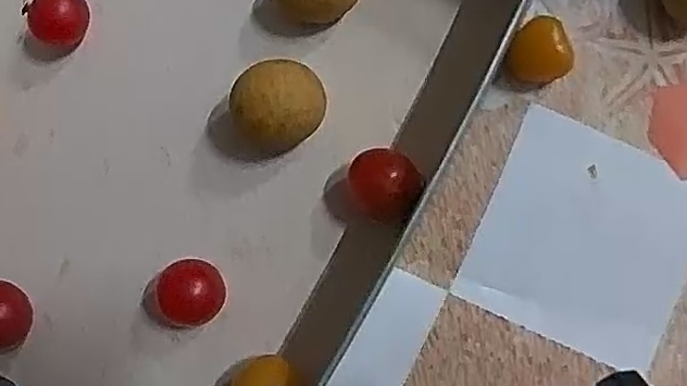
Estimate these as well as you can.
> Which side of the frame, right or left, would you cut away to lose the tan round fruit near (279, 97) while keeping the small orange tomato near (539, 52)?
left
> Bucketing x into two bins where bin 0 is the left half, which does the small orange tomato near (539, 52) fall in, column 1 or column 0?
column 1
